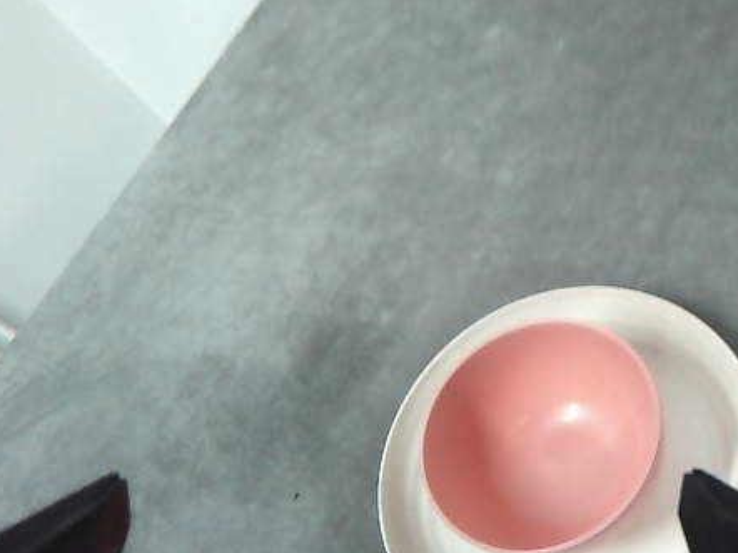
**Find the distance between pixel x=558, y=122 and the camera.**
553 millimeters

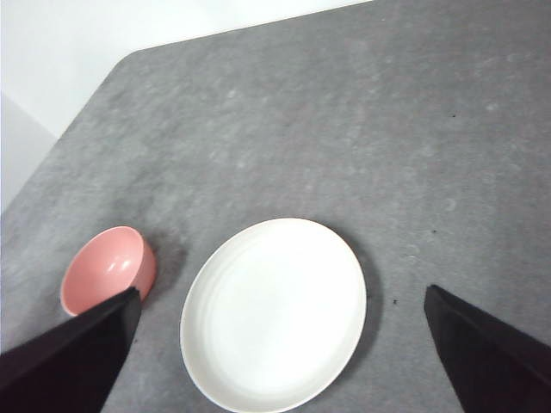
**Find the distance between pixel x=361, y=325 and the camera.**
347 millimeters

